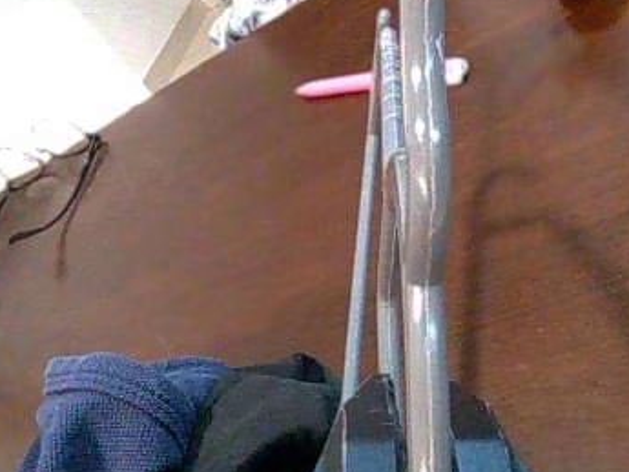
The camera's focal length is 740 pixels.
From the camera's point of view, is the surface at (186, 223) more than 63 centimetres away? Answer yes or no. no
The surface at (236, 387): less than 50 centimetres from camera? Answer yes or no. yes
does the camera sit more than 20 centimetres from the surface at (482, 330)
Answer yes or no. yes
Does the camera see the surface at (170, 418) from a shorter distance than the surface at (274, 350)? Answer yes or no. yes
